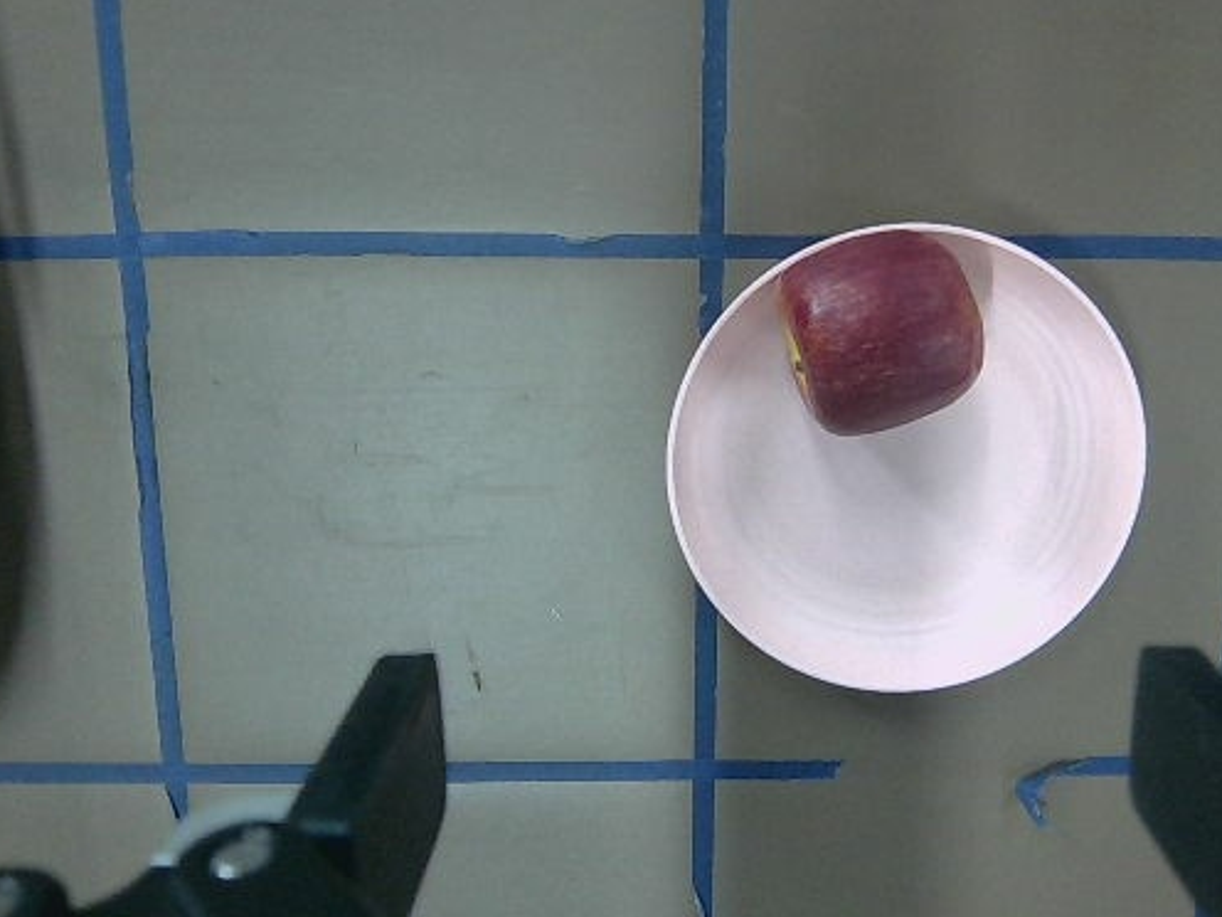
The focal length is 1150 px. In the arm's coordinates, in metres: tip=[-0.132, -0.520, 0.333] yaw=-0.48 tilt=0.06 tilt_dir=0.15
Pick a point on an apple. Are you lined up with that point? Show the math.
Apple: at (883, 319)
Going straight down, the gripper lands at: (712, 364)
Error right in the image ≈ 0.058 m
Error up in the image ≈ 0.023 m
Image right, in the arm's axes = (cos(yaw), sin(yaw)) = (cos(-0.48), sin(-0.48)) = (0.887, -0.462)
Image up, in the arm's axes = (-sin(yaw), cos(yaw)) = (0.462, 0.887)
Move = error right × image right + error up × image up = 0.058 × (0.887, -0.462) + 0.023 × (0.462, 0.887) = (0.062, -0.006) m
Goal = tip + move = (-0.132, -0.520) + (0.062, -0.006) = (-0.070, -0.526) m
Distance to move = √(0.062² + (-0.006)²) = 0.062 m
Lined up (within 0.02 m)? 0.062 ≥ 0.02, so no
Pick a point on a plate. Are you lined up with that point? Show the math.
Plate: at (910, 558)
Going straight down, the gripper lands at: (712, 364)
Error right in the image ≈ 0.085 m
Error up in the image ≈ -0.090 m
Image right, in the arm's axes = (cos(yaw), sin(yaw)) = (cos(-0.48), sin(-0.48)) = (0.887, -0.462)
Image up, in the arm's axes = (-sin(yaw), cos(yaw)) = (0.462, 0.887)
Move = error right × image right + error up × image up = 0.085 × (0.887, -0.462) + (-0.090) × (0.462, 0.887) = (0.034, -0.119) m
Goal = tip + move = (-0.132, -0.520) + (0.034, -0.119) = (-0.098, -0.639) m
Distance to move = √(0.034² + (-0.119)²) = 0.124 m
Lined up (within 0.02 m)? 0.124 ≥ 0.02, so no
